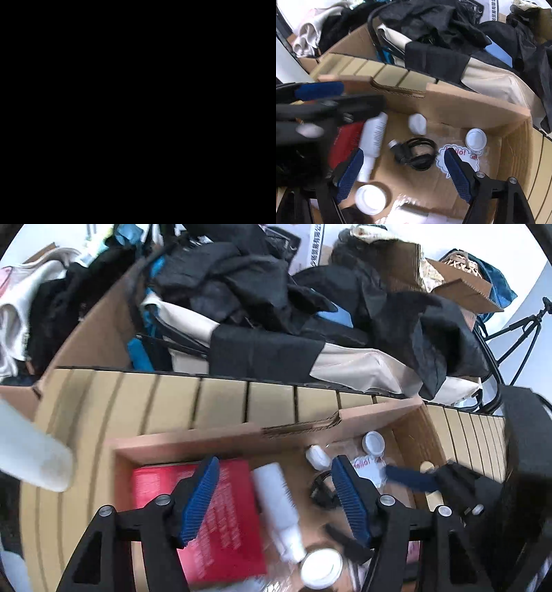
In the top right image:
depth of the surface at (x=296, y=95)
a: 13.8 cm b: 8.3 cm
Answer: b
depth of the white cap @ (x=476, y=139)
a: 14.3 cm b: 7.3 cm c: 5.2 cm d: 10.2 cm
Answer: a
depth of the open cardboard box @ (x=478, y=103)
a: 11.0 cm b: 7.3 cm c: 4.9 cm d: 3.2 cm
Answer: a
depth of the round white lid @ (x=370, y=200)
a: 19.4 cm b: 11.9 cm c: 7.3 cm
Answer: b
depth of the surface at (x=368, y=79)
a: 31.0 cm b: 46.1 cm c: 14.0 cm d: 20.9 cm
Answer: c
